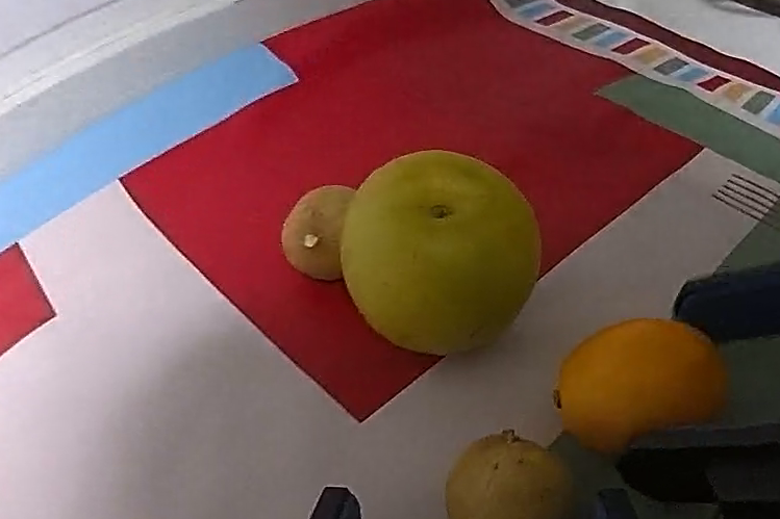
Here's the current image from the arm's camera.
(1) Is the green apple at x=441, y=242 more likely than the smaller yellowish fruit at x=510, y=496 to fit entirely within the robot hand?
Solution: no
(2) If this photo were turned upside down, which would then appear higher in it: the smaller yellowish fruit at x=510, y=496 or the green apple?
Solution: the smaller yellowish fruit
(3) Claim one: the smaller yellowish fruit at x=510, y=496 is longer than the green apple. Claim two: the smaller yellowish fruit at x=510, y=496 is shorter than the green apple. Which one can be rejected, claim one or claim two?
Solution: claim one
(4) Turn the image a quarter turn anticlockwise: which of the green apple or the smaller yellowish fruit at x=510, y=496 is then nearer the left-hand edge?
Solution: the green apple
